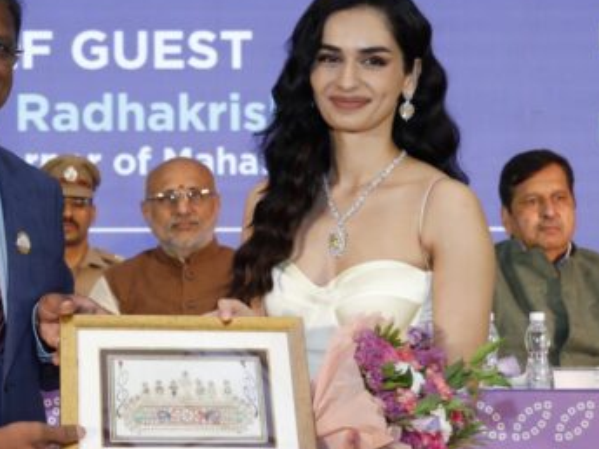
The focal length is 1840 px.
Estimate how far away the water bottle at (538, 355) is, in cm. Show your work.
Endpoints: (538, 311), (539, 389)
Real size ≈ 16.7 cm
Size in the image = √((539 - 538)² + (389 - 311)²) = 78 px
Depth = focal length · real size / size in the image = 1840 · 16.7 / 78 = 393.9 cm
